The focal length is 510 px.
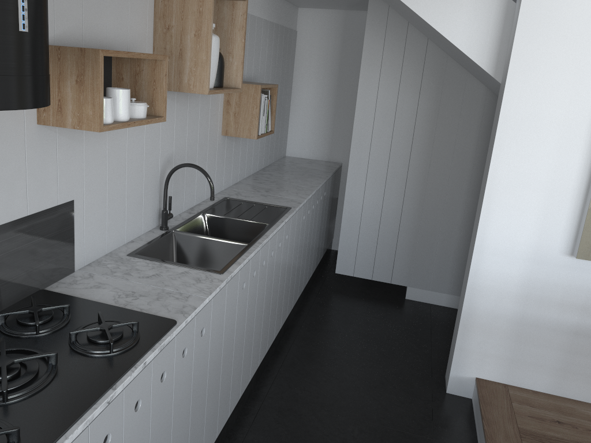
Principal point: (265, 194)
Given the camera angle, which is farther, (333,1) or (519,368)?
(333,1)

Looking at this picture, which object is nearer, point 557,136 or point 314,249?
point 557,136

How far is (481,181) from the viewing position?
3.79 meters

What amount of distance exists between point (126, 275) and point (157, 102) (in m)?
0.70

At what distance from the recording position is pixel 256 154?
414 centimetres

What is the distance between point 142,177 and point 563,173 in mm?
2064

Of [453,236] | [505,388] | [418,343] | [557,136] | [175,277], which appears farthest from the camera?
[453,236]

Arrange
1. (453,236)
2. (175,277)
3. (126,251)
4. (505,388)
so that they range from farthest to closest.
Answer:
(453,236)
(505,388)
(126,251)
(175,277)

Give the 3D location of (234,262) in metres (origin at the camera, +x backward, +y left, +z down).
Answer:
(-2.25, 0.14, 0.30)

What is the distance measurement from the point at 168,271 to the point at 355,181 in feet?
7.50

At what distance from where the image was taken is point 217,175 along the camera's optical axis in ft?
11.1

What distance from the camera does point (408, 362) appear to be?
10.6 feet

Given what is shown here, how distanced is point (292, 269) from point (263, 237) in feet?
2.67

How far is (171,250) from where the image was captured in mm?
2558

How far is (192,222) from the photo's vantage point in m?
2.81

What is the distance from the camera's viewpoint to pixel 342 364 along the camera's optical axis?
314cm

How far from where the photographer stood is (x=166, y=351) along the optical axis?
5.29 ft

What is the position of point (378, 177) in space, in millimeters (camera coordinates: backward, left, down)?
(-3999, -884, -132)

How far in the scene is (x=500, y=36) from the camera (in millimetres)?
2626

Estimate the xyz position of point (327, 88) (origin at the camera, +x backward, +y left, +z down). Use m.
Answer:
(-4.83, -0.58, -1.00)

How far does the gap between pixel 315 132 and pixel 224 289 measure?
10.2 ft

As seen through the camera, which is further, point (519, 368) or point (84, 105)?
point (519, 368)

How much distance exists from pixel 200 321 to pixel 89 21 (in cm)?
118
